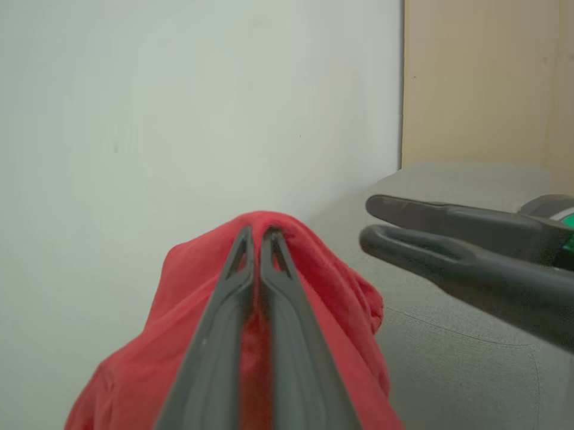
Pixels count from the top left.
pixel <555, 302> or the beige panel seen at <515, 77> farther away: the beige panel seen at <515, 77>
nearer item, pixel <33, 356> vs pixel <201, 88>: pixel <33, 356>
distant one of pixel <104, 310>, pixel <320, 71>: pixel <320, 71>
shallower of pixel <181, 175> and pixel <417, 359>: pixel <417, 359>
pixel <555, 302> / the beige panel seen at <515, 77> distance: 134.5 centimeters
